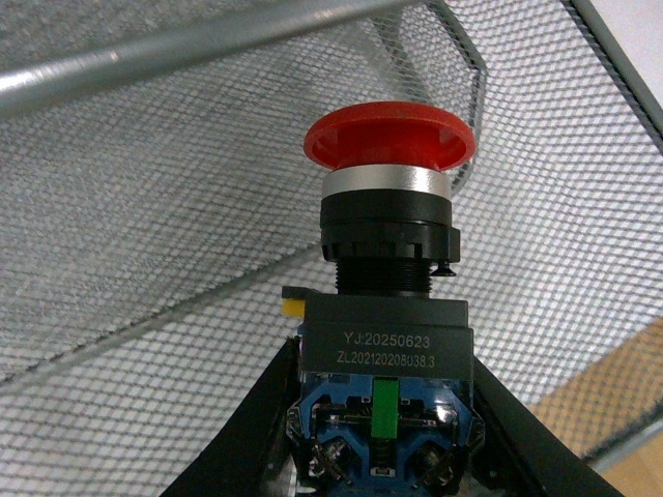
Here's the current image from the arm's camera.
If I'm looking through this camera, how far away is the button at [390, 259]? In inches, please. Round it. About 3 in.
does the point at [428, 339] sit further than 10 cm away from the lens No.
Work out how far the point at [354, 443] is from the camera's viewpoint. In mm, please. About 75 mm.
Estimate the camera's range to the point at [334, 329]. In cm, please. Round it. About 8 cm.
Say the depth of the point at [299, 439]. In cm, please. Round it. About 8 cm.
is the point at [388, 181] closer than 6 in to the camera Yes.
